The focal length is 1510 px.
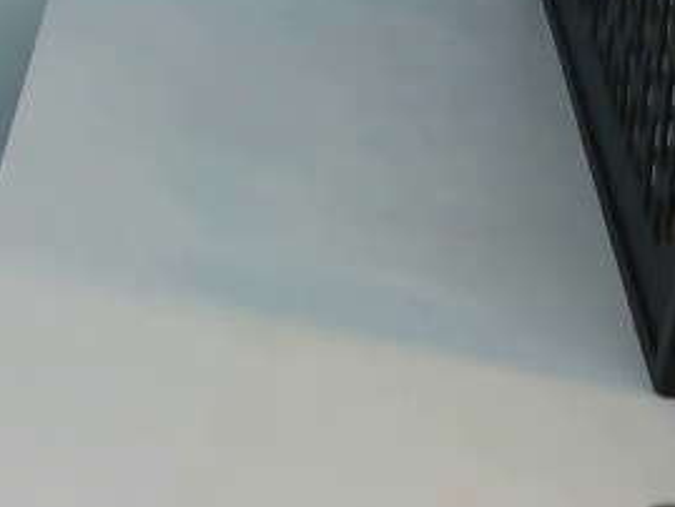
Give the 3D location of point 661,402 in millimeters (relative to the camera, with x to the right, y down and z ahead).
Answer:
(85, 40, 422)

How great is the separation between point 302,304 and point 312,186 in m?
0.064

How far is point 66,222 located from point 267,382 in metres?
0.098

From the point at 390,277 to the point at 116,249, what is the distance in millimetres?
83

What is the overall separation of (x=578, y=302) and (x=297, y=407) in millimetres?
99

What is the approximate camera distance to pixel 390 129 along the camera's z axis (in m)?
0.528

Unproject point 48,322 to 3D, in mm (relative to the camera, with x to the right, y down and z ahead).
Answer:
(-82, 20, 428)

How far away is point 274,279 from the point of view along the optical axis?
0.453 meters

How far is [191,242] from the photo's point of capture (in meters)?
0.466

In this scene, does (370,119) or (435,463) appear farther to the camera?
(370,119)

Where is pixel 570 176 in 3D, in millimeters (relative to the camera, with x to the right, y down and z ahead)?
(76, -25, 513)

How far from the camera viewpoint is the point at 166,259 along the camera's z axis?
0.458 meters

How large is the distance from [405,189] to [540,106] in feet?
0.248

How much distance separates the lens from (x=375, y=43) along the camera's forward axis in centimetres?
57.6

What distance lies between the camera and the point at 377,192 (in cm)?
49.6

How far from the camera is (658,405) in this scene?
0.421 meters

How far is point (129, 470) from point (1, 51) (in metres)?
0.321

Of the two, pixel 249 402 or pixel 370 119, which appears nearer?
pixel 249 402

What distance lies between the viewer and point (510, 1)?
0.609 metres

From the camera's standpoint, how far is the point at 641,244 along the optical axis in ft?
1.482
